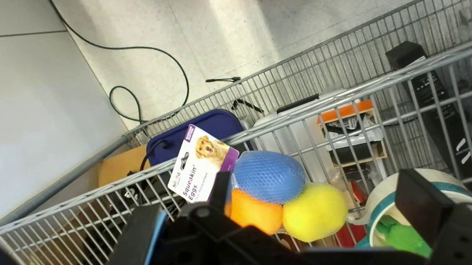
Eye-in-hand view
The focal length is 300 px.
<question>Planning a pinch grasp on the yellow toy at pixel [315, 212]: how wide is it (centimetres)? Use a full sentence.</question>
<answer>The real width of the yellow toy at pixel [315, 212] is roughly 7.8 cm.</answer>
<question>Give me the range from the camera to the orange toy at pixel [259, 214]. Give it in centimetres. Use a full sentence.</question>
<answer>Looking through the camera, the orange toy at pixel [259, 214] is about 35.7 cm away.</answer>
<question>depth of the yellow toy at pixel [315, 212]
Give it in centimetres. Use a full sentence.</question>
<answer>The yellow toy at pixel [315, 212] is at a depth of 34.6 cm.</answer>
